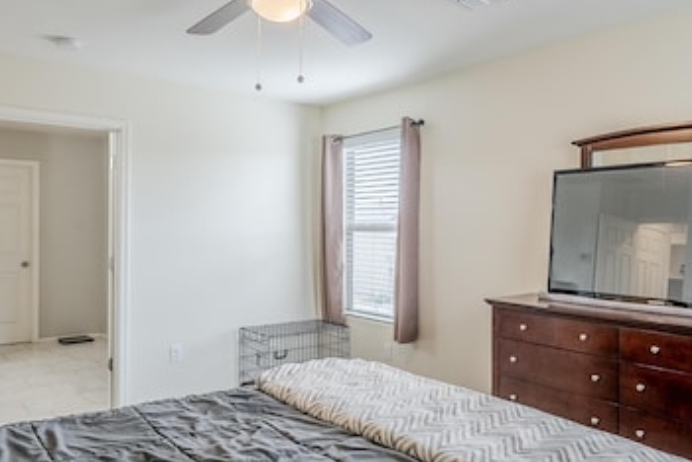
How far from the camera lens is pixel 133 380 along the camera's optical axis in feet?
13.7

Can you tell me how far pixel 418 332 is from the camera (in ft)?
14.0

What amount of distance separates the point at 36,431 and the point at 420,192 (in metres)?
2.99

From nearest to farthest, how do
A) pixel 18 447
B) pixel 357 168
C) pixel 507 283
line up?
pixel 18 447 → pixel 507 283 → pixel 357 168

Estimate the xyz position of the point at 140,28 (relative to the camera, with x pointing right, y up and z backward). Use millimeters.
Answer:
(-1129, 1118, -3217)

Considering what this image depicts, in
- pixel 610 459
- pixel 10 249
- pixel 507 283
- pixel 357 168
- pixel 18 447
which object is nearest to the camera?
pixel 610 459

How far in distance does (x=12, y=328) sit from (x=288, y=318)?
12.1 feet

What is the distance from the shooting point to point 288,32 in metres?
3.24

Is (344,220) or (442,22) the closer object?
(442,22)

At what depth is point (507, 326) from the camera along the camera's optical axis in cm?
301

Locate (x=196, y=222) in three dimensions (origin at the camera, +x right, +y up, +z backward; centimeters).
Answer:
(-115, 7, -451)

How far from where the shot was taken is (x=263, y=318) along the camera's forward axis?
16.0ft

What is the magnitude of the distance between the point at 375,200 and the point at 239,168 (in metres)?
1.13

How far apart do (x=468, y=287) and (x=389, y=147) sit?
1.32 metres

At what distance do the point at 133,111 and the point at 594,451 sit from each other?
3.75 m

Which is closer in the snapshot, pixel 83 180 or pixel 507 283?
pixel 507 283

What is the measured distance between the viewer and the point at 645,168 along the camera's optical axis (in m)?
2.74

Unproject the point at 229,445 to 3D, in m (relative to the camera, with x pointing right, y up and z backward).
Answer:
(-0.34, -0.62, -1.70)

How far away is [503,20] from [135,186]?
2.75m

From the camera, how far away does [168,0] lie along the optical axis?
2808 mm

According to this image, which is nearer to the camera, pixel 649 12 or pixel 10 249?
pixel 649 12

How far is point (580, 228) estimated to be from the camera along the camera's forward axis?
119 inches

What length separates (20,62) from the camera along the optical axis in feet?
12.3
